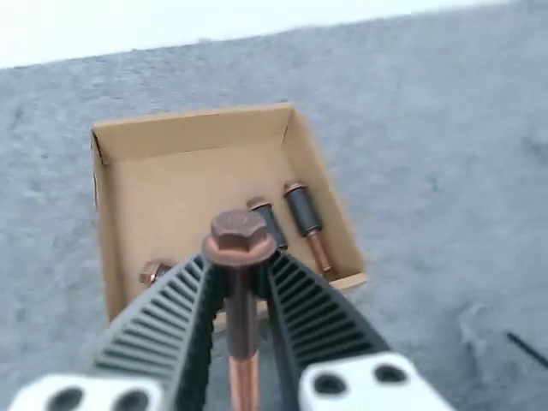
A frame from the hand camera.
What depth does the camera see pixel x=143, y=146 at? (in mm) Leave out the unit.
292
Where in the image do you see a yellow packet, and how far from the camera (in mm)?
Not visible.
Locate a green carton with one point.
No green carton visible.
